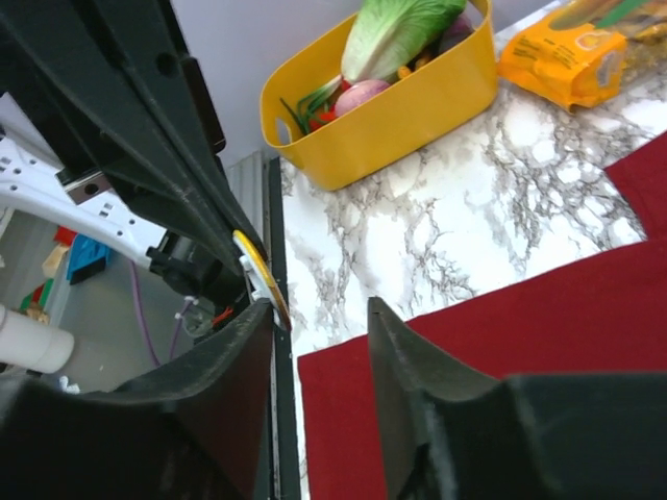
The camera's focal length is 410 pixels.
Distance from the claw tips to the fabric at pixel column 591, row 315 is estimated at 304 millimetres.
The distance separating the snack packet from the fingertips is 425 millimetres.
